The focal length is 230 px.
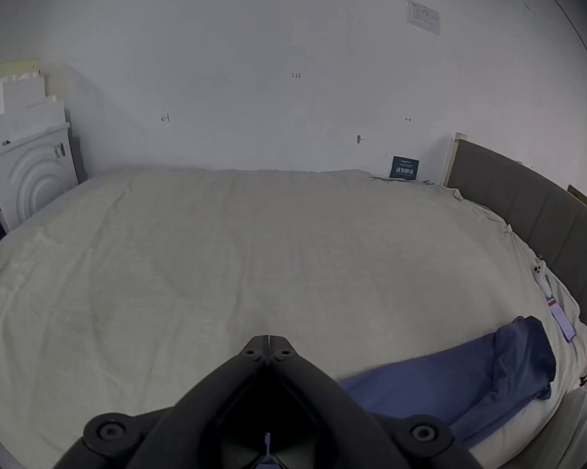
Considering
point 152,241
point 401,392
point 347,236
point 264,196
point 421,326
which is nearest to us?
point 401,392

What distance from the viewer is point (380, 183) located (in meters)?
1.007

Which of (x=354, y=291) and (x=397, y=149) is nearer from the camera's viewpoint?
(x=354, y=291)

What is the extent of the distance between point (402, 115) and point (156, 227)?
4.007ft

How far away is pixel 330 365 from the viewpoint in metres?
0.286

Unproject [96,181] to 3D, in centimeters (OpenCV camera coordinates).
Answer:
(-93.0, -26.6, 79.9)

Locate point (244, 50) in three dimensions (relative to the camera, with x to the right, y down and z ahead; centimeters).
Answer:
(-19.6, -84.5, 80.4)

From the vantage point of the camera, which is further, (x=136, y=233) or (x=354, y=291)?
(x=136, y=233)

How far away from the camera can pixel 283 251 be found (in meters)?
0.489

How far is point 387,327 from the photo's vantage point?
0.349m

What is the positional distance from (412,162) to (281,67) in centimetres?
85.4

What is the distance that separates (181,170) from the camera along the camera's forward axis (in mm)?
958

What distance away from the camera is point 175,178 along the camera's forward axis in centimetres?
86.0

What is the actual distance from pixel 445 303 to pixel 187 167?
3.932 ft

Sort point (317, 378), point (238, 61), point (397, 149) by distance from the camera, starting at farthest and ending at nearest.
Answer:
point (397, 149) → point (238, 61) → point (317, 378)

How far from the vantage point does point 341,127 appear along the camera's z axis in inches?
41.02

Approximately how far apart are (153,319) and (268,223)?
366 millimetres

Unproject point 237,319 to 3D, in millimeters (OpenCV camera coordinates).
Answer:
(-86, 133, 333)

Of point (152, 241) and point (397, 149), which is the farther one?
point (397, 149)

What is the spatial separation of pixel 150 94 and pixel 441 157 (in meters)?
1.625

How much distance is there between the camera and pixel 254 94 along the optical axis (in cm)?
92.4

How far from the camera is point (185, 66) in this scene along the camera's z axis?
0.804 metres

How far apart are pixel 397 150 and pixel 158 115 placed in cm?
125.4
